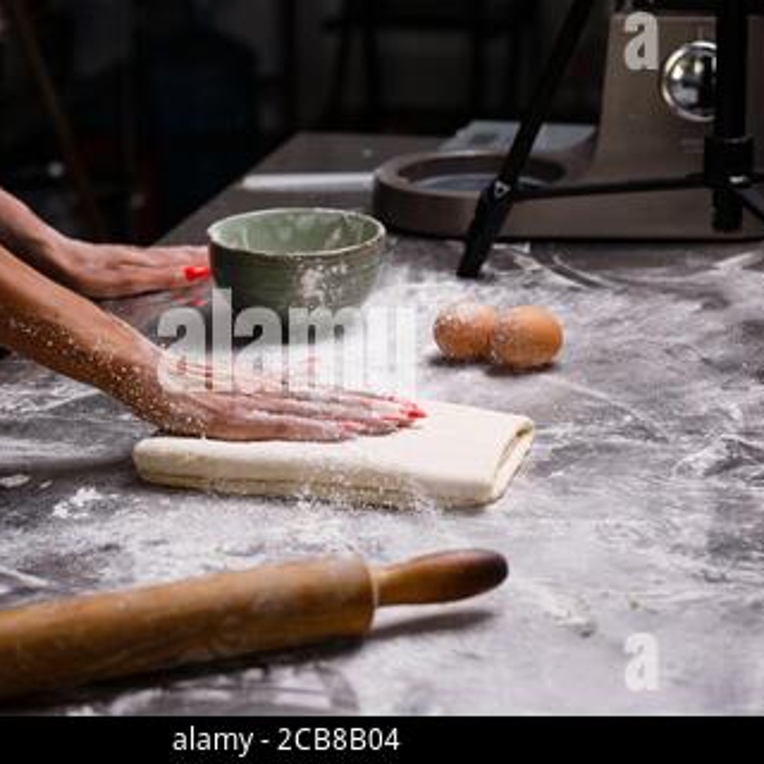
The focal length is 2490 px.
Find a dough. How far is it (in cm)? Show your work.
Location: (359, 466)
Edges: (139, 471), (526, 452)
Apparent size = sqrt((526 - 139)**2 + (471 - 452)**2) = 387 px
True size ~ 24.9 cm
Depth = focal length * true size / apparent size = 2490 * 24.9 / 387 = 160.2 cm
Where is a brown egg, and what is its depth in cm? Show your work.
Location: (526, 340)
Edges: (490, 352), (562, 328)
Apparent size = sqrt((562 - 490)**2 + (352 - 328)**2) = 76 px
True size ~ 5.4 cm
Depth = focal length * true size / apparent size = 2490 * 5.4 / 76 = 176.9 cm
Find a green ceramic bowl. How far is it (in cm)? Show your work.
Location: (297, 259)
Edges: (213, 261), (383, 256)
Apparent size = sqrt((383 - 213)**2 + (261 - 256)**2) = 170 px
True size ~ 12.8 cm
Depth = focal length * true size / apparent size = 2490 * 12.8 / 170 = 187.5 cm
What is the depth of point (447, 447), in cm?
161.2
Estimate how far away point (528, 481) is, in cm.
162.1
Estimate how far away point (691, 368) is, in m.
1.812
